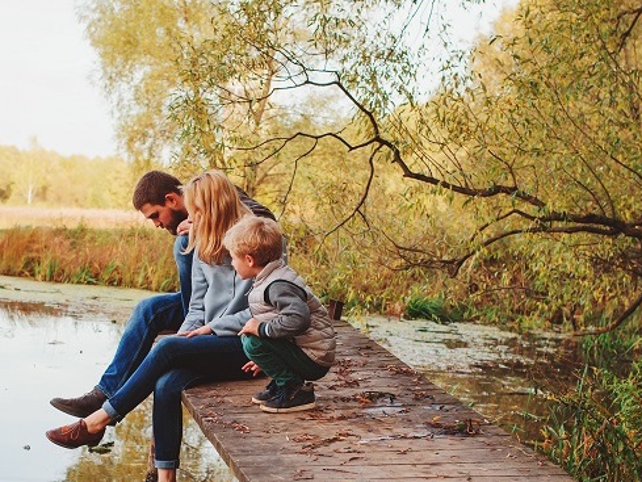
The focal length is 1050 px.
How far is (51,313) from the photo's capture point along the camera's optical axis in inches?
424

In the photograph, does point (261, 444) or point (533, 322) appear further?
point (533, 322)

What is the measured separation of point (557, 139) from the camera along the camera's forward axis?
671cm

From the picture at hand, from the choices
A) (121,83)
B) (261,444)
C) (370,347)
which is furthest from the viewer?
(121,83)

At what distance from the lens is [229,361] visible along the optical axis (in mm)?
4815

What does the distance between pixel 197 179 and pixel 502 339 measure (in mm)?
6446

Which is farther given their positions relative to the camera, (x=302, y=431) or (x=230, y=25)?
(x=230, y=25)

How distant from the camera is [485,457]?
3864mm

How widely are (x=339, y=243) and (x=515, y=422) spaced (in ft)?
5.53

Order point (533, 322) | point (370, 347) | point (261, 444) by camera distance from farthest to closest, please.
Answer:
point (533, 322)
point (370, 347)
point (261, 444)

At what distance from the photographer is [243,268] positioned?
4.26 meters

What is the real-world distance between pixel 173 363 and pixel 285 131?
455 inches

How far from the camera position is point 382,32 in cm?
696

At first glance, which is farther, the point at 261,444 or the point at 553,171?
the point at 553,171

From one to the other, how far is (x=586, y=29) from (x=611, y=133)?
2.11 ft

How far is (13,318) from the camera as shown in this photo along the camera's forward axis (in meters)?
10.3

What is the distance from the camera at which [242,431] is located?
401 cm

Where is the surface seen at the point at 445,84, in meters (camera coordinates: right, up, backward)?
(0.78, 0.99, -6.79)

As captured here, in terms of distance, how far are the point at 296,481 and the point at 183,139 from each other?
3.69 metres

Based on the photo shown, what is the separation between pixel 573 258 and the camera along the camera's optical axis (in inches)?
280

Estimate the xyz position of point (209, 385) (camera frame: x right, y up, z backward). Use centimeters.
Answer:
(-52, -67, -486)

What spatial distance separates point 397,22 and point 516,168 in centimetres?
128

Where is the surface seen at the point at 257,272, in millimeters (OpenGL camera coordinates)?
(-257, -128, -4276)
